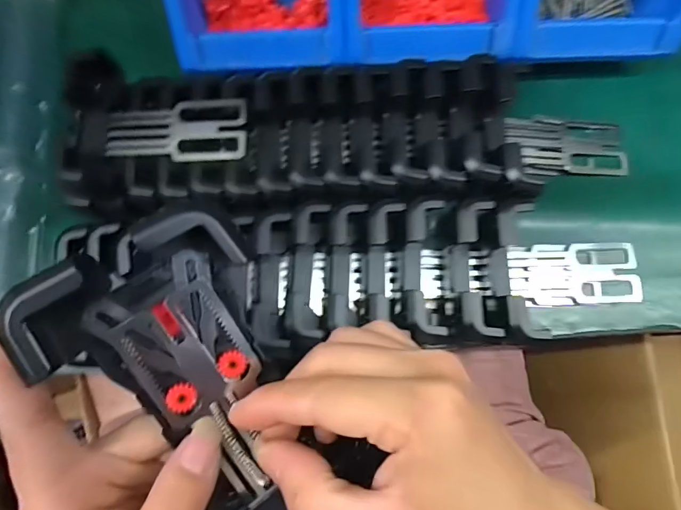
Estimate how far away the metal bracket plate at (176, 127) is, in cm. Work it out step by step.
Opposite edges: (106, 135), (245, 129)
Real size ≈ 9.6 cm
Apparent size = √((245 - 106)² + (135 - 129)²) = 139 px
Focal length ≈ 420 px
Depth = focal length · real size / apparent size = 420 · 9.6 / 139 = 29.0 cm
